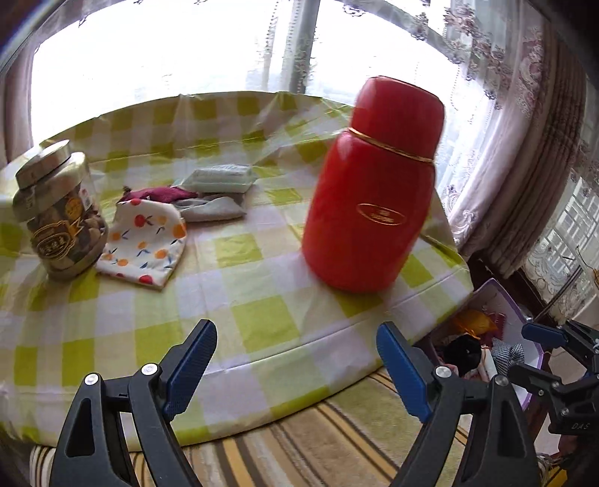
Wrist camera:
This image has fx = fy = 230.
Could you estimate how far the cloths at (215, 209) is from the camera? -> 32.0 centimeters
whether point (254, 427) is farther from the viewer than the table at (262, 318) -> no
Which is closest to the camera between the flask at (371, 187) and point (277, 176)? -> the flask at (371, 187)
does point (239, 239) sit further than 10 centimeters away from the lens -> yes
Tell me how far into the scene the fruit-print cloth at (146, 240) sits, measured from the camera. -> 26.4 centimeters
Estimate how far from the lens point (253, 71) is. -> 45.9 centimeters
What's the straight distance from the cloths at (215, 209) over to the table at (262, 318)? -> 18.2 centimeters
